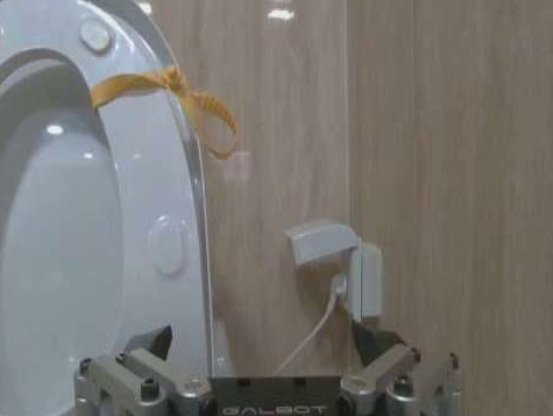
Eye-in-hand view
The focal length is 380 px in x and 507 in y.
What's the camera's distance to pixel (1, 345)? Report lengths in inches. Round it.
15 in.
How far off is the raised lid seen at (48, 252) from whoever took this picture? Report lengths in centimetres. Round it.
41 cm.
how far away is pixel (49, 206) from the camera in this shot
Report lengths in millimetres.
420 mm.
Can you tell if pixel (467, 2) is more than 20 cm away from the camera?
Yes.
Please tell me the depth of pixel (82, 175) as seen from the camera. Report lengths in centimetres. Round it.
43 cm.
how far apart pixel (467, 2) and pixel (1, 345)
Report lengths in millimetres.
612 mm.
